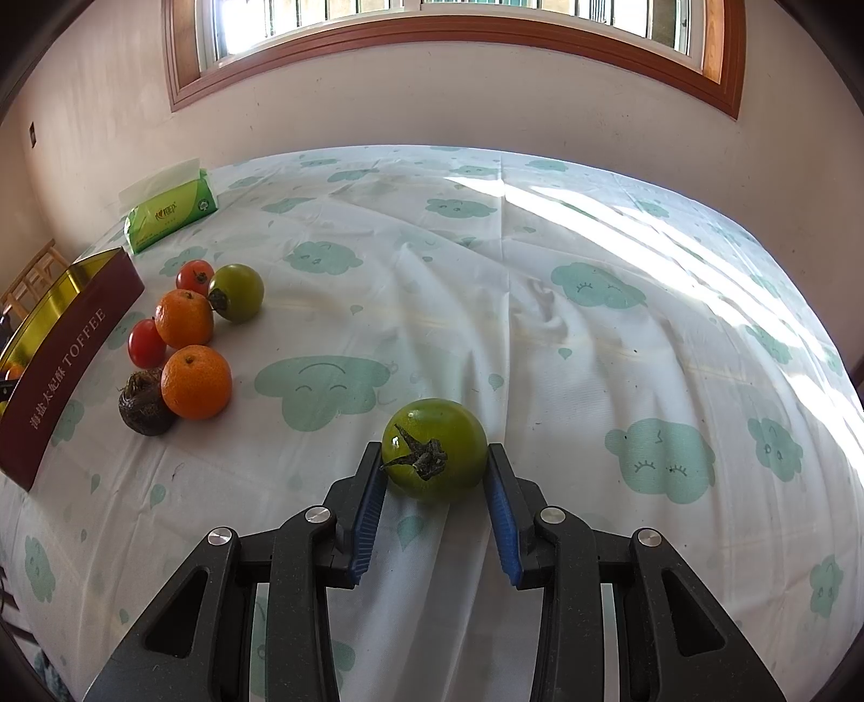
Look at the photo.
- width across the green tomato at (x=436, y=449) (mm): 35
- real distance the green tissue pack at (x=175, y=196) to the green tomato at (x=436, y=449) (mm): 437
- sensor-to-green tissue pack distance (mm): 278
